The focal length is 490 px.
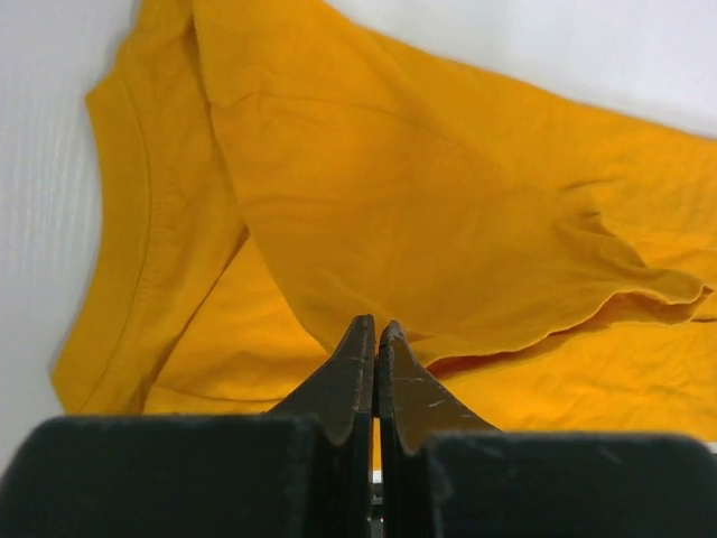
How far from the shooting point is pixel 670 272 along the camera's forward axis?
32.5 centimetres

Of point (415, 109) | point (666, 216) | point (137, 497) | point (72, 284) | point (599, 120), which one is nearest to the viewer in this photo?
point (137, 497)

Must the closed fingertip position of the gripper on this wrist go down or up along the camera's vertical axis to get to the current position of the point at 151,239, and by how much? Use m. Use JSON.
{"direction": "up", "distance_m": 0.033}

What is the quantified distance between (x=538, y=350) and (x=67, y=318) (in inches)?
10.76

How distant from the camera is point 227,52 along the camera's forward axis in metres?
0.22

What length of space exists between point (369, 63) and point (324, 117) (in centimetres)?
3.5

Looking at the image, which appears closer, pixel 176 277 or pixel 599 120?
pixel 176 277

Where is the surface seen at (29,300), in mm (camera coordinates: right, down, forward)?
(-150, 15, 224)

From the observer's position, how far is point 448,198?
0.27 metres

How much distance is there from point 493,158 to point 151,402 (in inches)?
8.91

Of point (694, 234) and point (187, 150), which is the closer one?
point (187, 150)

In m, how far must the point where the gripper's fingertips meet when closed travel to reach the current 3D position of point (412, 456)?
0.11

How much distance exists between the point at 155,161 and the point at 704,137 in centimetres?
35.8

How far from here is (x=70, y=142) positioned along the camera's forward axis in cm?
21.6

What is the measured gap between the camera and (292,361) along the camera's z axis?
0.27 meters

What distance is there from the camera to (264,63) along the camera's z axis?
0.23 metres

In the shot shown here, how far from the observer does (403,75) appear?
0.816 ft

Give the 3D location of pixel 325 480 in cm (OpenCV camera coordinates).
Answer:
(-0.3, 1.9, 4.4)

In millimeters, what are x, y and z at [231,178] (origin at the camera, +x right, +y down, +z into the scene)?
(-61, -44, 236)

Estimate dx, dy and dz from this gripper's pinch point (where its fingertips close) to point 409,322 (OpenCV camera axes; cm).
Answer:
(2.4, 1.2, 13.1)

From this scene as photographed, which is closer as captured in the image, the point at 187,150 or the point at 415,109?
the point at 187,150

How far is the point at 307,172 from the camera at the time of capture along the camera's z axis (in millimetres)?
246

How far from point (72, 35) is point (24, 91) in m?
0.03

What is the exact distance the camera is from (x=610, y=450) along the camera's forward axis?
0.03 m

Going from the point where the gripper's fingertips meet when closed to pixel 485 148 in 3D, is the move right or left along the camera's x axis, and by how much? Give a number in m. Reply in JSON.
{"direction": "right", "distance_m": 0.068}

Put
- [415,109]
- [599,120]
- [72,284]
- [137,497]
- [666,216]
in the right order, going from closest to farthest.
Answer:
[137,497] < [72,284] < [415,109] < [599,120] < [666,216]

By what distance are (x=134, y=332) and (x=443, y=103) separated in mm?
197
